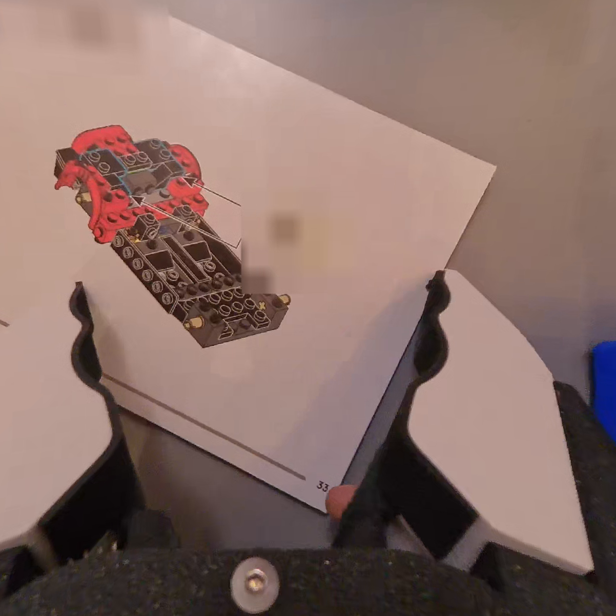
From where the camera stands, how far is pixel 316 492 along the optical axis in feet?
0.452

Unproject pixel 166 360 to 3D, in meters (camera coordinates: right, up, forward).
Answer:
(-0.048, -0.017, 0.134)

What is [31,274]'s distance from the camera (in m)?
0.130

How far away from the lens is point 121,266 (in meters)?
0.134

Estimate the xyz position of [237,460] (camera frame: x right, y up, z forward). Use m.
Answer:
(-0.024, -0.050, 0.135)

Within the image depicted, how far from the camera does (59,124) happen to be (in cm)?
13.3

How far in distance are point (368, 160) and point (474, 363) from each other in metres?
0.082

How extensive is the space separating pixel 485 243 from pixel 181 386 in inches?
4.46

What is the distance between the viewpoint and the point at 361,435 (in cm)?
14.0

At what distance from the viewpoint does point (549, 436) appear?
3.05 inches

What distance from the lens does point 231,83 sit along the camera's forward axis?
140mm

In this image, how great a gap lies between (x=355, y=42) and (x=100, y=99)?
3.60 inches

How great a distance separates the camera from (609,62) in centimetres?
15.4

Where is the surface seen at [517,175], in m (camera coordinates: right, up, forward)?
(0.070, 0.045, 0.149)

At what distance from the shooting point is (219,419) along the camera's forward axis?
135mm
